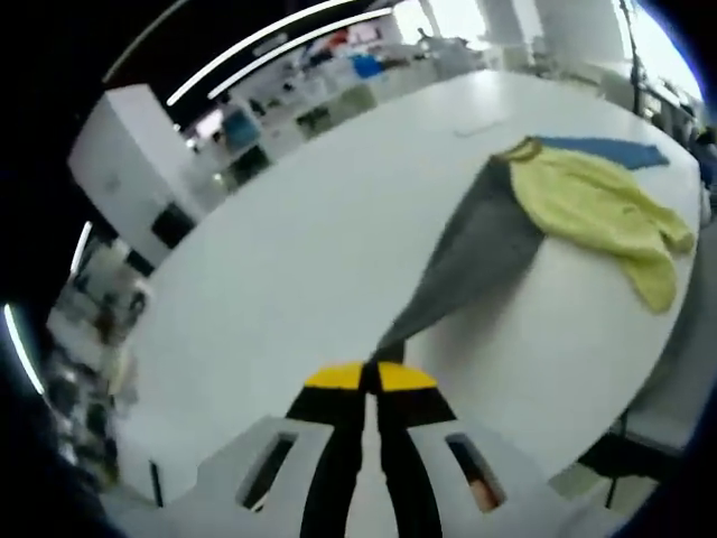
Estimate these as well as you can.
what is distance of pixel (336, 154) to the camera
In mm, please.
Answer:
689
Does the gap between the lens and pixel (455, 87) exceed 2000 millimetres? (Y/N)
Answer:
N.
quick check: pixel (452, 122) or pixel (183, 270) closer to cam?
Answer:
pixel (452, 122)
At what distance from the camera does pixel (416, 118) appear? In mm, please.
Answer:
657
For this photo, is pixel (179, 155) or pixel (529, 433) closer to the camera?
Answer:
pixel (529, 433)
What is the Euclidean distance between pixel (452, 122) and pixel (336, 154)? In mm, please.
Answer:
362
